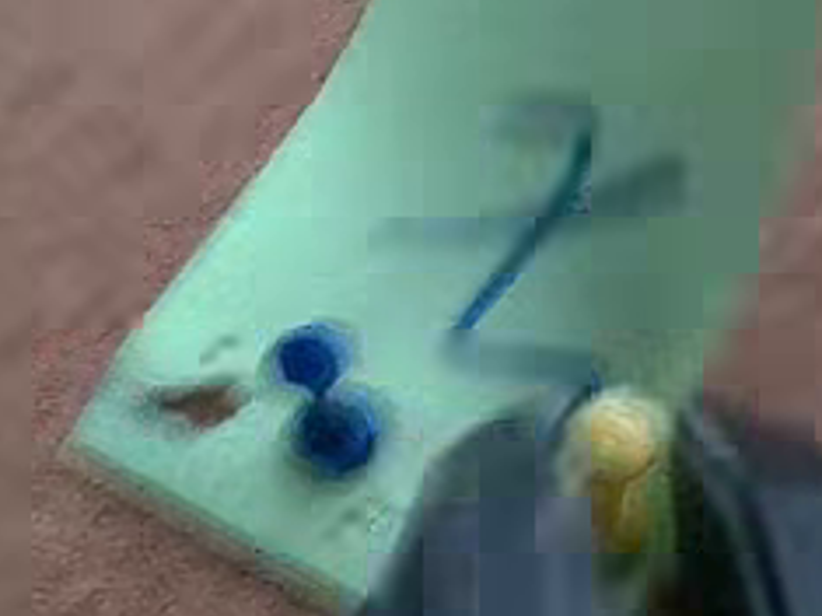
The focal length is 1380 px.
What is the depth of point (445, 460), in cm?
9.6
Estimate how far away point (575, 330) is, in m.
0.116
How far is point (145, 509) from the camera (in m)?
0.114
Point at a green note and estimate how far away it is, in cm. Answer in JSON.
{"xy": [529, 176], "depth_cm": 12.4}
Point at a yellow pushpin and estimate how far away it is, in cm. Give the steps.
Position in the image: (624, 428)
Endpoints: (613, 394), (639, 549)
Size in pixels = √((639 − 613)² + (549 − 394)²) = 157 px
Physical size ≈ 1.2 cm
Distance = focal length × physical size / size in pixels = 1380 × 1.2 / 157 = 10.5 cm
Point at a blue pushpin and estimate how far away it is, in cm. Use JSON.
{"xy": [334, 435], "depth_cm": 11.2}
